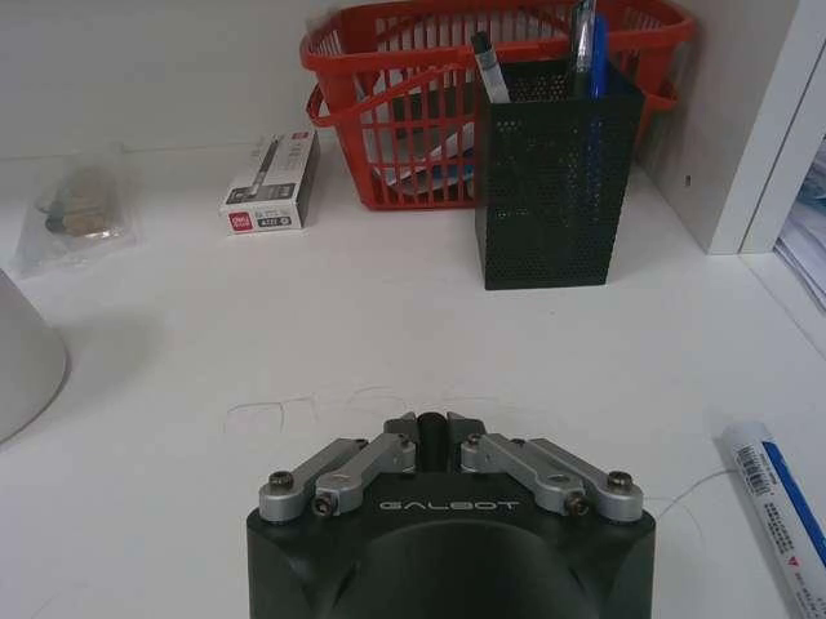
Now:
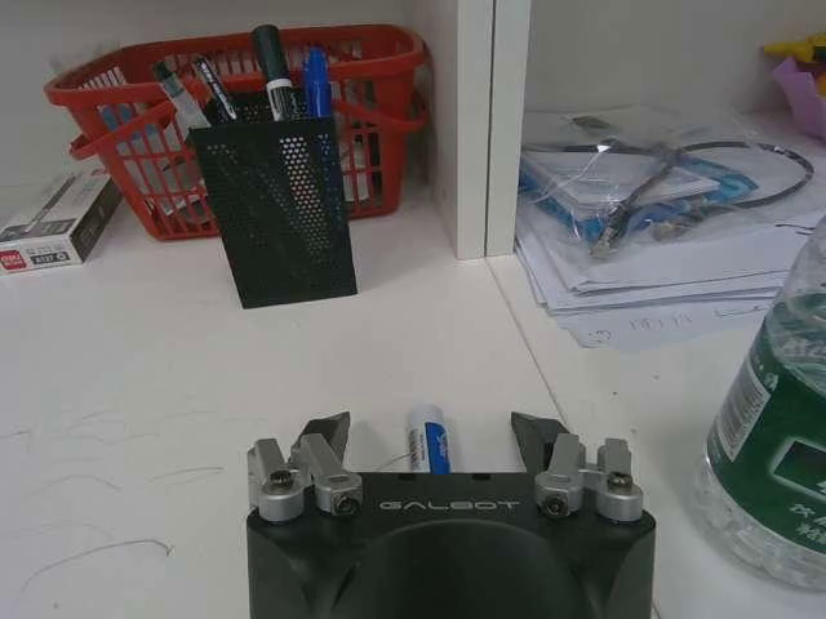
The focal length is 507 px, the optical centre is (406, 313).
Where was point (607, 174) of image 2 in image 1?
out of view
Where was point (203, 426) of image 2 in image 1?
[483, 412]
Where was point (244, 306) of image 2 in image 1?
[487, 288]
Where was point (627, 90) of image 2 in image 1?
out of view
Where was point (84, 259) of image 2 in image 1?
[303, 225]
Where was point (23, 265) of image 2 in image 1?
[250, 227]
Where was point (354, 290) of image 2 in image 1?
[602, 280]
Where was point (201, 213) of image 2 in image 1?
[422, 184]
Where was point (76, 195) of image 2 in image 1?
[286, 158]
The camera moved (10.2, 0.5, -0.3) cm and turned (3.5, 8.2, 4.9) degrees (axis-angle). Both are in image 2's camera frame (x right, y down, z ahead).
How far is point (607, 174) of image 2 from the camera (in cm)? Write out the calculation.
Same point in image 1: out of view, so can't triangulate
Depth: about 32.3 cm
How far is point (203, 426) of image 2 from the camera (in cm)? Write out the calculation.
Same point in image 1: (483, 412)
Lens distortion: small
With the camera's turn undone = (483, 412) rotated by (-3.5, -8.2, -4.9) degrees = (420, 439)
Parallax in x = 420 - 203 = 217 px
Pixels from centre = 420 - 406 = 14 px
Depth = (focal length * move right - pixels from centre * move ahead) / parallax = (507 * 10.2 - 14 * (-0.3)) / 217 = (5171.4 - (-4.2)) / 217 = 5175.6 / 217 = 23.9 cm
